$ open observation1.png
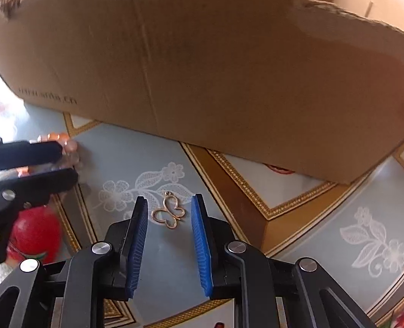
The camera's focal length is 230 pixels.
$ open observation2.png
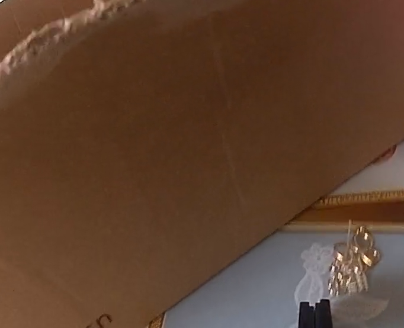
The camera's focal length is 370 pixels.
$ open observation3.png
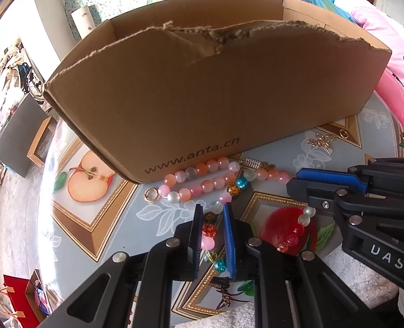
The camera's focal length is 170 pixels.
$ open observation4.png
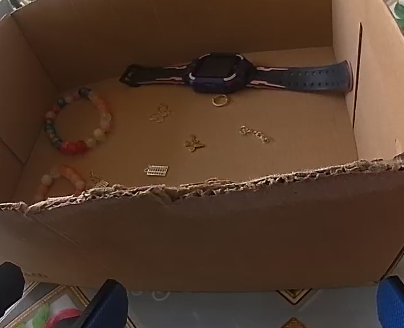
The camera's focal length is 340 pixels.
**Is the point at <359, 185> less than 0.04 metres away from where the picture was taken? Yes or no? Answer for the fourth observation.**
No

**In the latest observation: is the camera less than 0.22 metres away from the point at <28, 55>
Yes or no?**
No

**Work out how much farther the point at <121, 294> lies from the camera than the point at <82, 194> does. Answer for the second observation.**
My estimate is 0.027 metres.

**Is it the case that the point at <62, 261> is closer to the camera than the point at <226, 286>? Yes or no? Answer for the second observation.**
Yes

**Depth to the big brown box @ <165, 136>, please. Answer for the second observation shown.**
That's 0.096 metres.

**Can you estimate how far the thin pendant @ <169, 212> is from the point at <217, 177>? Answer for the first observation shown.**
The distance is about 0.054 metres.

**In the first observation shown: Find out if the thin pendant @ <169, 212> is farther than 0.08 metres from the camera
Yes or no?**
Yes

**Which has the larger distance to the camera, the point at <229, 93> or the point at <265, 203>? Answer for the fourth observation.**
It would be the point at <229, 93>.

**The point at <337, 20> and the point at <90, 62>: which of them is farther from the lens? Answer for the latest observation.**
The point at <90, 62> is deeper.

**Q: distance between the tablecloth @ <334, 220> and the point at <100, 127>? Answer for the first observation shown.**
My estimate is 0.261 metres.

